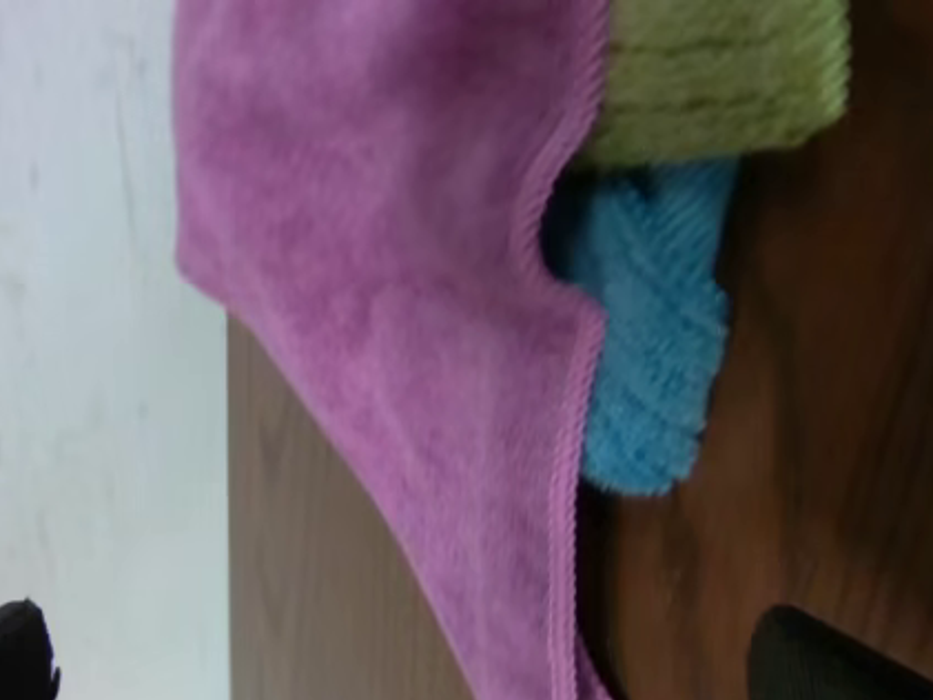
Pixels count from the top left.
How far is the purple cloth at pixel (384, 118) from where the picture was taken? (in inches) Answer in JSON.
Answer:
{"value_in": 5.8}
